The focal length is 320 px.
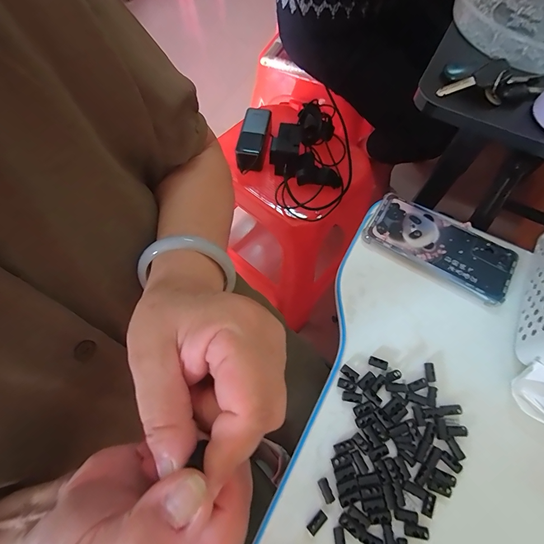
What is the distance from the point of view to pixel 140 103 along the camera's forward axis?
0.765ft

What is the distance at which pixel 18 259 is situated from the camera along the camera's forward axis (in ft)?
0.58

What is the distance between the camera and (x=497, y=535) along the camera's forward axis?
271 mm

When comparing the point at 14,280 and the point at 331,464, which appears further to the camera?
the point at 331,464

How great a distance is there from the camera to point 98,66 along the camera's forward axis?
20.4 cm

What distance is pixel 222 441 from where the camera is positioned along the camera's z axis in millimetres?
126

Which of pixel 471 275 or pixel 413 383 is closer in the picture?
pixel 413 383

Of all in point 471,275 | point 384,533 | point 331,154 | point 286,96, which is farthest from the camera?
point 286,96

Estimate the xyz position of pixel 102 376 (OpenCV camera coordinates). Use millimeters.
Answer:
(-119, 73, 225)

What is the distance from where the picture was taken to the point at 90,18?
7.69 inches

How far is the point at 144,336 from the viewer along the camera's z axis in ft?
0.49

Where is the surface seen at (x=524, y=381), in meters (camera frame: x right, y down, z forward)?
(0.244, 0.106, 0.312)

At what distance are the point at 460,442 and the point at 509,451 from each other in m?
0.05

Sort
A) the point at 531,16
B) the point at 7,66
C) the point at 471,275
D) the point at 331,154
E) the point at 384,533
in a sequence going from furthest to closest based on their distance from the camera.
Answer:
the point at 331,154
the point at 531,16
the point at 471,275
the point at 384,533
the point at 7,66

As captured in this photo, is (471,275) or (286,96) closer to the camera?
(471,275)

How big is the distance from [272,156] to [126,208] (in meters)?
0.48

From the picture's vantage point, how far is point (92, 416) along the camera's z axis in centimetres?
22.2

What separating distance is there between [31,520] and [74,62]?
0.811ft

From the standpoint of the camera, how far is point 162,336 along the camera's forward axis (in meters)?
0.15

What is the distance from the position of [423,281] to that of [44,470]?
1.246 ft

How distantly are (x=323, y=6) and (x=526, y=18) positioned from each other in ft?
1.26

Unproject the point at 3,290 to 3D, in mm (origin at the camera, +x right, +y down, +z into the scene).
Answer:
(-145, 10, 173)

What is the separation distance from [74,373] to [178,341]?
0.366ft
